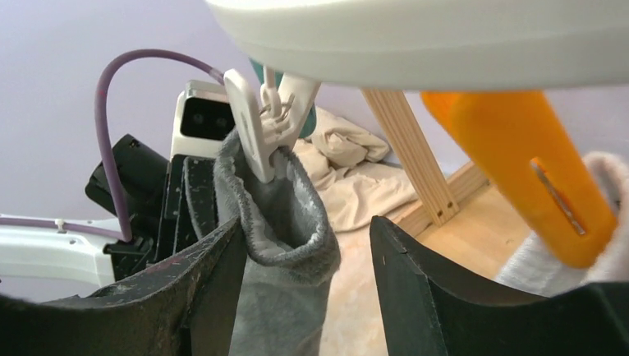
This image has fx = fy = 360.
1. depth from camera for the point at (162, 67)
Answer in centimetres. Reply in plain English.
The range from the camera to the point at (162, 67) is 82 cm.
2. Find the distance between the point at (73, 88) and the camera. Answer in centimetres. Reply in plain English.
The z-distance from the camera to the point at (73, 88) is 75 cm.
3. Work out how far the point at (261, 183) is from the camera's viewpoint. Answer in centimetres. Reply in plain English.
The camera sees the point at (261, 183) at a depth of 18 cm.
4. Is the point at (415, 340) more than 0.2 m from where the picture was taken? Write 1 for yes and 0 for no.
0
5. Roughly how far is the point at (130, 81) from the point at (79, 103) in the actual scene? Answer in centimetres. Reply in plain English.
The point at (130, 81) and the point at (79, 103) are 11 cm apart.
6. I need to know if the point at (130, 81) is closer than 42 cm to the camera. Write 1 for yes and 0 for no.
0
